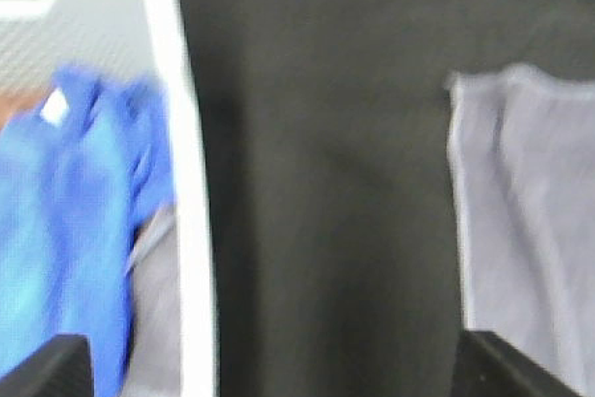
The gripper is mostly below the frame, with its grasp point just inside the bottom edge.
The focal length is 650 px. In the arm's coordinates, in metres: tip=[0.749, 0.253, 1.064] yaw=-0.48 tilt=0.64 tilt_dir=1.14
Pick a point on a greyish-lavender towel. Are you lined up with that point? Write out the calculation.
Greyish-lavender towel: at (575, 175)
Going straight down, the gripper lands at: (276, 389)
Error right in the picture ≈ 0.218 m
Error up in the picture ≈ 0.153 m
Picture right, in the arm's axes = (cos(yaw), sin(yaw)) = (cos(-0.48), sin(-0.48)) = (0.887, -0.462)
Picture up, in the arm's axes = (-sin(yaw), cos(yaw)) = (0.462, 0.887)
Move = error right × picture right + error up × picture up = 0.218 × (0.887, -0.462) + 0.153 × (0.462, 0.887) = (0.264, 0.035) m
Target = tip + move = (0.749, 0.253) + (0.264, 0.035) = (1.013, 0.288) m
Length of the move = √(0.264² + 0.035²) = 0.266 m
Lined up (within 0.02 m)? 0.266 ≥ 0.02, so no
